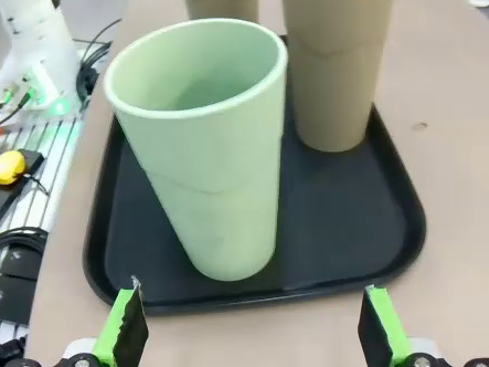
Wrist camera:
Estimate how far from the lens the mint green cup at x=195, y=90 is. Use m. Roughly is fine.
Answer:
0.24 m
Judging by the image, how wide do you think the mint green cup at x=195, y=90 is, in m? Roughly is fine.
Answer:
0.07 m
